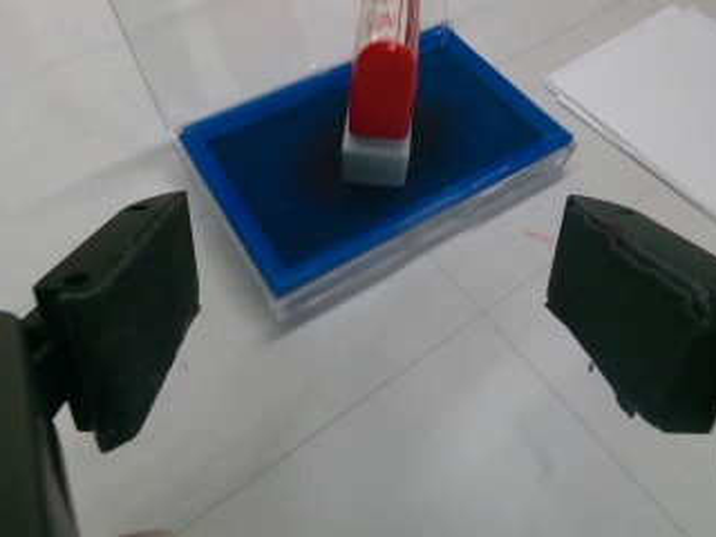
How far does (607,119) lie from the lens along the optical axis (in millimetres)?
220

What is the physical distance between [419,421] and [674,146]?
6.52 inches

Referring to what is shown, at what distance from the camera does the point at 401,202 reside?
176mm

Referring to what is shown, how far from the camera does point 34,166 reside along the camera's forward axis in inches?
7.67

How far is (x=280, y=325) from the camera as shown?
16.6 cm

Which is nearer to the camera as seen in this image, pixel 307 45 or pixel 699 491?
pixel 699 491

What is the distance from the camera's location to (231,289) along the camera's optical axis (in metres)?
0.171

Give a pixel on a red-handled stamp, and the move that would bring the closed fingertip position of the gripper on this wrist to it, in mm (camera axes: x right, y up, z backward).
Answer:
(383,95), offset (7, 49, -43)

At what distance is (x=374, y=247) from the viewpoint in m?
0.167

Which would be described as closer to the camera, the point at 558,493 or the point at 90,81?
the point at 558,493

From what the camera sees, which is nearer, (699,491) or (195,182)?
(699,491)

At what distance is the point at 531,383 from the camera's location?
160 millimetres

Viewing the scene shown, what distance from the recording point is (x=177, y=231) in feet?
0.317

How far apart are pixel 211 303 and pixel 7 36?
18.9 centimetres

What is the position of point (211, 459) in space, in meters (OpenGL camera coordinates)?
(-0.044, -0.057, -0.143)

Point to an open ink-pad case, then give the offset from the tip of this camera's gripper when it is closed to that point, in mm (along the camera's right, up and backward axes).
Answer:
[316, 240], offset (-15, 5, -58)

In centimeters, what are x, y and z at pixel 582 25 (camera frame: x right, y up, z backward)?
(11.7, 12.7, -25.5)

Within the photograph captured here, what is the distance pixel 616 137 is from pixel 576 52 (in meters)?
0.059

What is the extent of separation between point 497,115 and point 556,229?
5.2 centimetres
